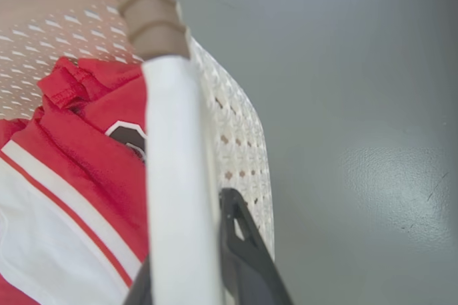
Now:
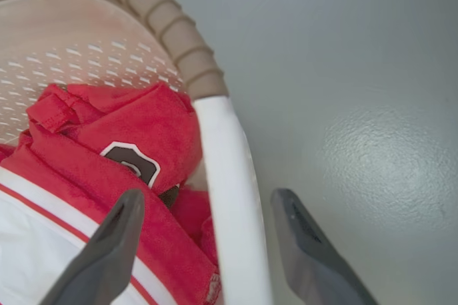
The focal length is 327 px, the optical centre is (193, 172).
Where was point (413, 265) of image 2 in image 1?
[368, 123]
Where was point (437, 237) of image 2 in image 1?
[383, 106]
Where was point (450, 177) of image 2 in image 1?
[391, 71]
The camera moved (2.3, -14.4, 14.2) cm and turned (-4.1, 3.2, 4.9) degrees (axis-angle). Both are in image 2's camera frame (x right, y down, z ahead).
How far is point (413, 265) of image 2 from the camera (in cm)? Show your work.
Match in image 1: (368, 123)
Lens distortion: small
Without the rotation = (368, 123) rotated by (4.1, -3.2, -4.9) degrees = (342, 87)
Disparity in y = 87 - 265 = -178 px
Pixels from centre = 87 - 172 = -85 px
Depth = (focal length * move down - pixels from centre * move ahead) / disparity = (327 * (-14.4) - (-85) * 14.2) / (-178) = (-4708.8 - (-1207)) / (-178) = -3501.8 / (-178) = 19.7 cm
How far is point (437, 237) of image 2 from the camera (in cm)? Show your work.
Match in image 1: (383, 106)
Lens distortion: too large to triangulate
Depth by eye: about 18.8 cm
